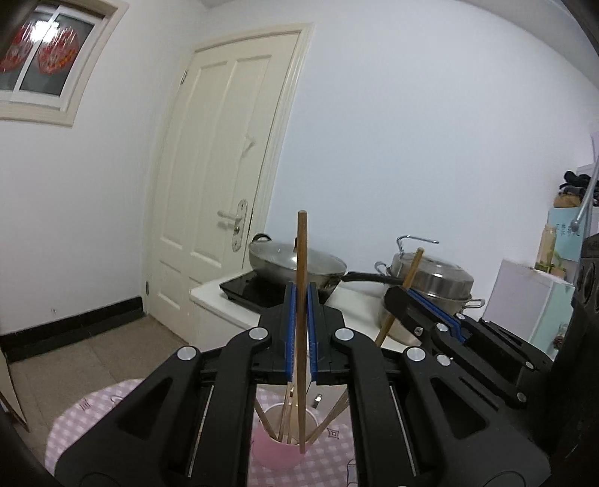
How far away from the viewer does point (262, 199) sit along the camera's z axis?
103.7 cm

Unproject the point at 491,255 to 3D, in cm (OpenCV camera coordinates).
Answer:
(79.9, 10.2, 72.8)

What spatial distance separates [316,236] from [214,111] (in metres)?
0.907

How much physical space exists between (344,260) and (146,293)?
1467 mm

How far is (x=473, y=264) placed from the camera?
29.93 inches

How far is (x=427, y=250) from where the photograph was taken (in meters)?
0.827

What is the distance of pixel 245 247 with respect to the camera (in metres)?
1.084

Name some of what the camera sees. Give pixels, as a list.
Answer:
- pink checked tablecloth (86, 412)
- white fridge (524, 299)
- wooden chopstick (301, 262)
- pink cup (279, 447)

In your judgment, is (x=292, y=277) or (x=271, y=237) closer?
(x=292, y=277)

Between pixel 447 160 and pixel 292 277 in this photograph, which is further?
pixel 447 160

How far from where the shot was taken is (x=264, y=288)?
2.193 feet

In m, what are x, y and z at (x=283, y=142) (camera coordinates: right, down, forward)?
(-0.080, -0.403, 0.994)

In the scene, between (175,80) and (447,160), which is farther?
(175,80)

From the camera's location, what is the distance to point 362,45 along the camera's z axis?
0.832 m

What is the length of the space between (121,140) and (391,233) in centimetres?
159.6

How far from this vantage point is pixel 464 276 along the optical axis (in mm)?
522

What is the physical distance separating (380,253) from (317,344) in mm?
875

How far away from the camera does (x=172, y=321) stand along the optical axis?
4.436 feet
